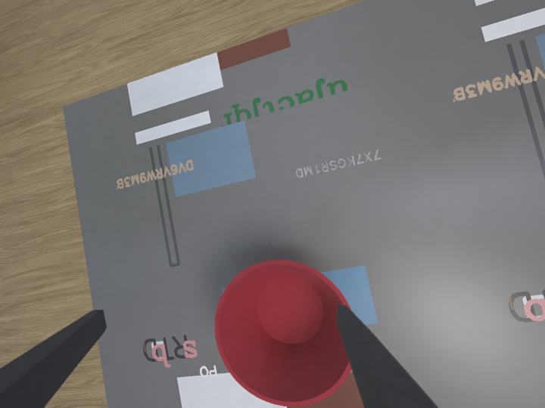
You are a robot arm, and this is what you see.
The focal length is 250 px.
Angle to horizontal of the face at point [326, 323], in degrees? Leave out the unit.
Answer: 64
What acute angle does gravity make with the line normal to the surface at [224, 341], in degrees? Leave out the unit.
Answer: 65
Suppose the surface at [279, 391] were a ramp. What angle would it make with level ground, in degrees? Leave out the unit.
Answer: 66
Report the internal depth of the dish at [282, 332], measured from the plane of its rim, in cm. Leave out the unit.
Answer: 3
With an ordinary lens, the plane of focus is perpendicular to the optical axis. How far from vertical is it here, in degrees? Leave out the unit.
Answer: 79
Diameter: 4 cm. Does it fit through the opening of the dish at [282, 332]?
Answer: yes
